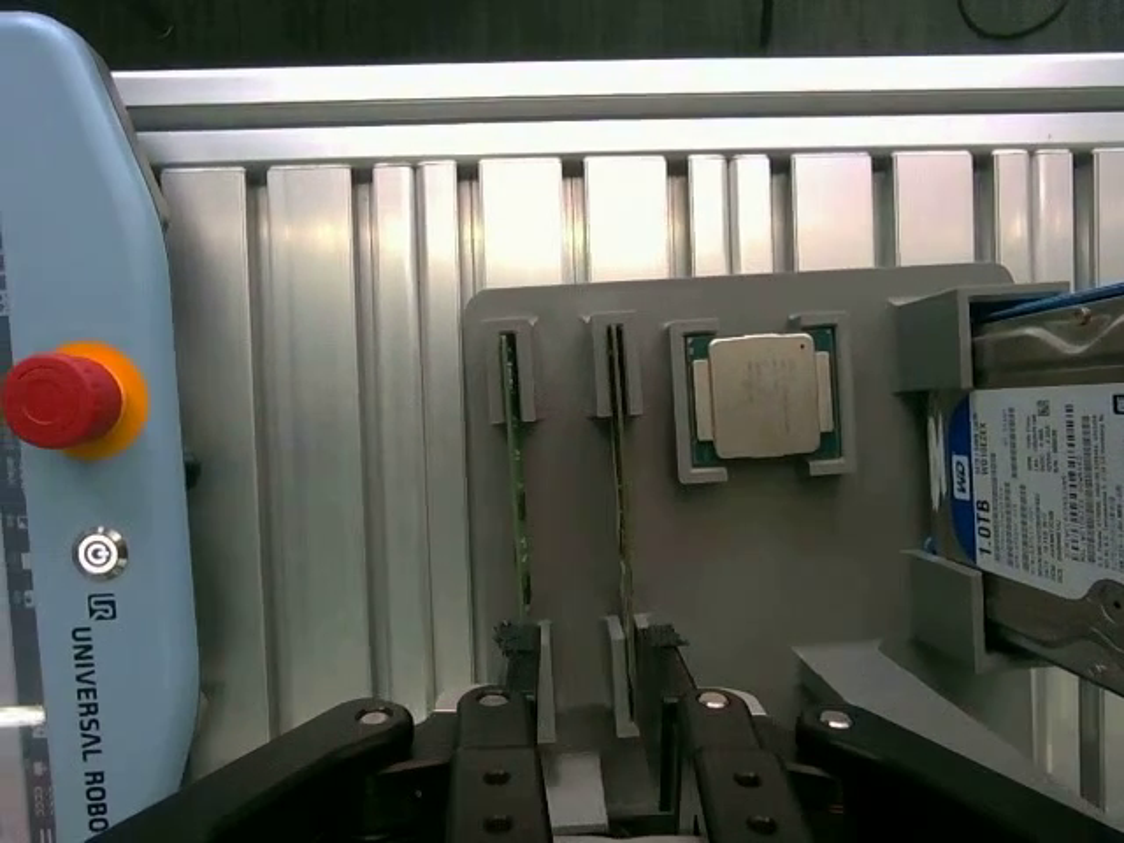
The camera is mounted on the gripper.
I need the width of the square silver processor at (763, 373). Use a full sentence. The true width of the square silver processor at (763, 373) is 0.038 metres.
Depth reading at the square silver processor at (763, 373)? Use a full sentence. As far as I can tell, the square silver processor at (763, 373) is 0.244 metres from the camera.
